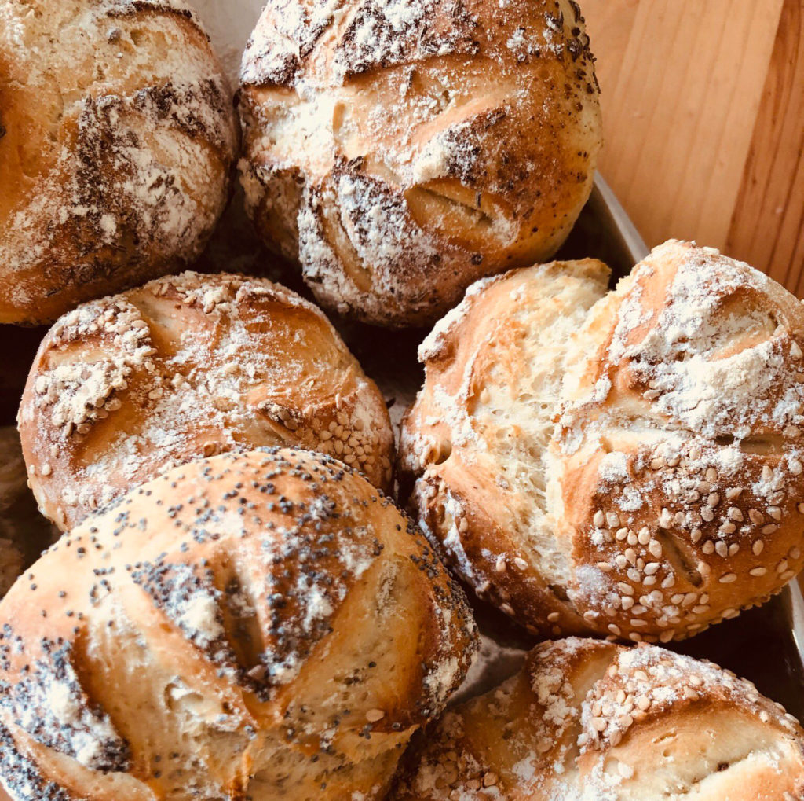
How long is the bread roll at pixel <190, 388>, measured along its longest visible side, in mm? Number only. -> 85
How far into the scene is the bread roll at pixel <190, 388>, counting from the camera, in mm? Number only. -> 293
